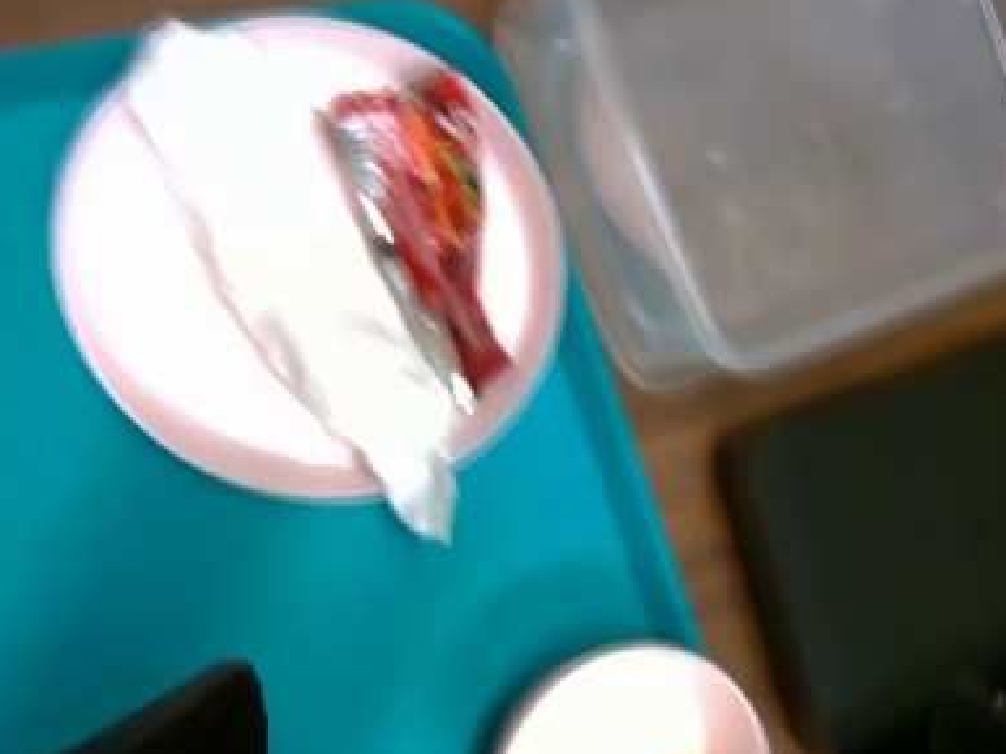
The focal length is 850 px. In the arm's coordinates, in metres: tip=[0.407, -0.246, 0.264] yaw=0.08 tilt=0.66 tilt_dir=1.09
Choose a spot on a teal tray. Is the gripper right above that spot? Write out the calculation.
Teal tray: at (19, 570)
Spot straight below the gripper: (347, 542)
Offset right in the image ≈ -0.115 m
Offset up in the image ≈ -0.009 m
Image right, in the arm's axes = (cos(yaw), sin(yaw)) = (cos(0.08), sin(0.08)) = (0.997, 0.080)
Image up, in the arm's axes = (-sin(yaw), cos(yaw)) = (-0.080, 0.997)
Move = offset right × image right + offset up × image up = -0.115 × (0.997, 0.080) + (-0.009) × (-0.080, 0.997) = (-0.114, -0.018) m
Target = tip + move = (0.407, -0.246) + (-0.114, -0.018) = (0.293, -0.264) m
Length of the move = √((-0.114)² + (-0.018)²) = 0.115 m
Lined up (within 0.02 m)? 0.115 ≥ 0.02, so no
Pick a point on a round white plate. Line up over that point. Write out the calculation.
Round white plate: at (181, 374)
Spot straight below the gripper: (347, 542)
Offset right in the image ≈ -0.063 m
Offset up in the image ≈ 0.063 m
Image right, in the arm's axes = (cos(yaw), sin(yaw)) = (cos(0.08), sin(0.08)) = (0.997, 0.080)
Image up, in the arm's axes = (-sin(yaw), cos(yaw)) = (-0.080, 0.997)
Move = offset right × image right + offset up × image up = -0.063 × (0.997, 0.080) + 0.063 × (-0.080, 0.997) = (-0.068, 0.058) m
Target = tip + move = (0.407, -0.246) + (-0.068, 0.058) = (0.339, -0.188) m
Length of the move = √((-0.068)² + 0.058²) = 0.089 m
Lined up before moving (within 0.02 m)? 0.089 ≥ 0.02, so no
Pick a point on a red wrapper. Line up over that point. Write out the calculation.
Red wrapper: at (407, 131)
Spot straight below the gripper: (347, 542)
Offset right in the image ≈ 0.014 m
Offset up in the image ≈ 0.165 m
Image right, in the arm's axes = (cos(yaw), sin(yaw)) = (cos(0.08), sin(0.08)) = (0.997, 0.080)
Image up, in the arm's axes = (-sin(yaw), cos(yaw)) = (-0.080, 0.997)
Move = offset right × image right + offset up × image up = 0.014 × (0.997, 0.080) + 0.165 × (-0.080, 0.997) = (0.001, 0.166) m
Target = tip + move = (0.407, -0.246) + (0.001, 0.166) = (0.408, -0.080) m
Length of the move = √(0.001² + 0.166²) = 0.166 m
Lined up before moving (within 0.02 m)? 0.166 ≥ 0.02, so no
